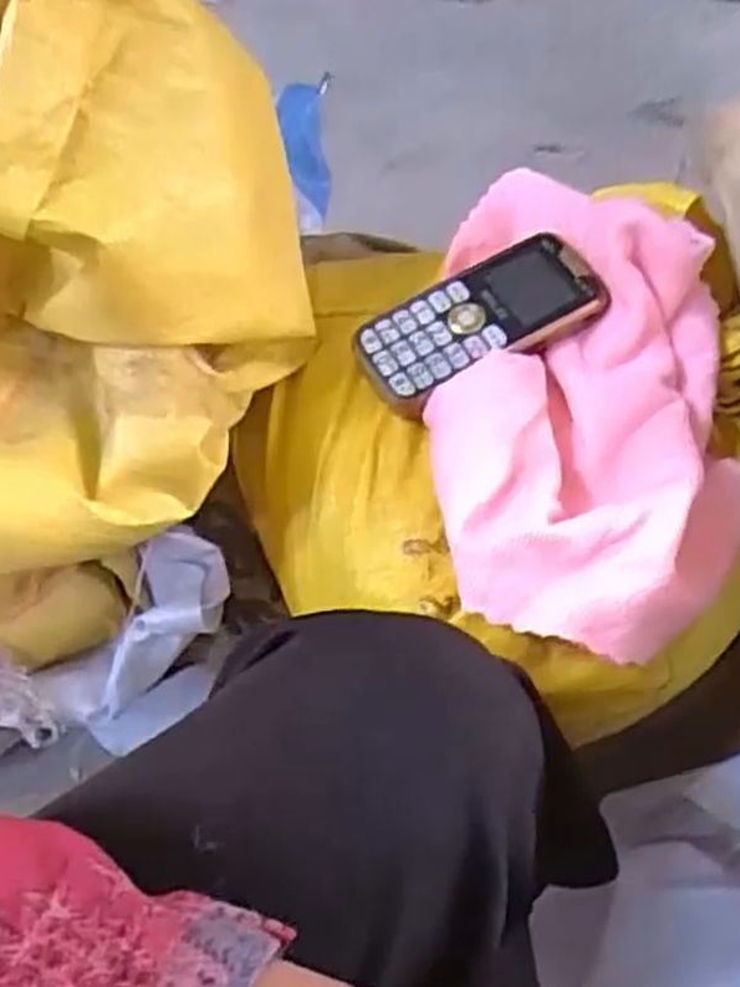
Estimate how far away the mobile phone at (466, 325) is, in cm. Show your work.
Edges: (371, 379), (586, 262)
Physical size across the view ~ 12.6 cm
Size in pixels = sqrt((586 - 371)**2 + (379 - 262)**2) = 245 px
Focal length ~ 940 px
Depth = focal length * physical size / size in pixels = 940 * 12.6 / 245 = 48.3 cm
